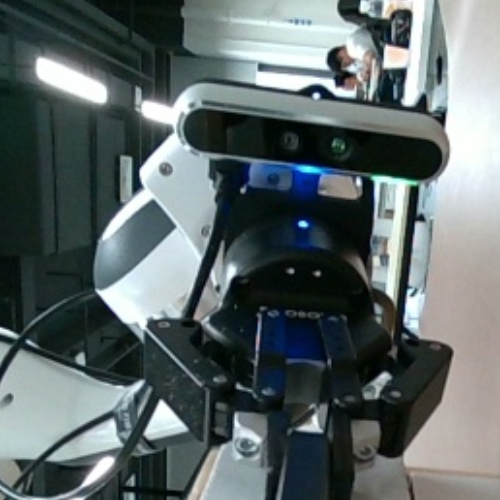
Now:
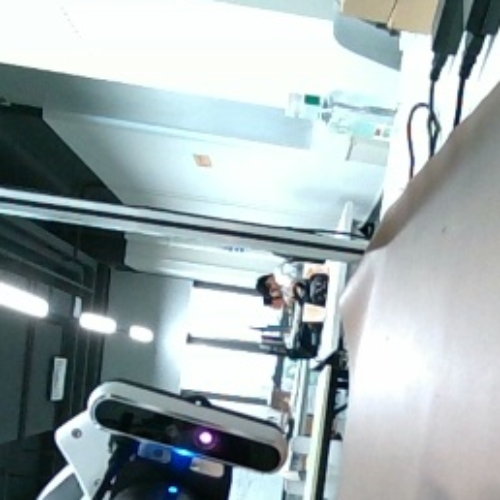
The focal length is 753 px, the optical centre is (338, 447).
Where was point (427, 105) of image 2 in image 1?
out of view
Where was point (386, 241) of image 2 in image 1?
out of view
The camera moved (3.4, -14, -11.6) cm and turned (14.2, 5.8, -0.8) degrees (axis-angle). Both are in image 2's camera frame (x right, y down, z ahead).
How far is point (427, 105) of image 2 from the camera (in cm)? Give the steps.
Match in image 1: out of view, so can't triangulate
Depth by eye ~ 100.2 cm
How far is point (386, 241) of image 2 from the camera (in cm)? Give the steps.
Match in image 1: out of view, so can't triangulate
Depth by eye ~ 121.5 cm
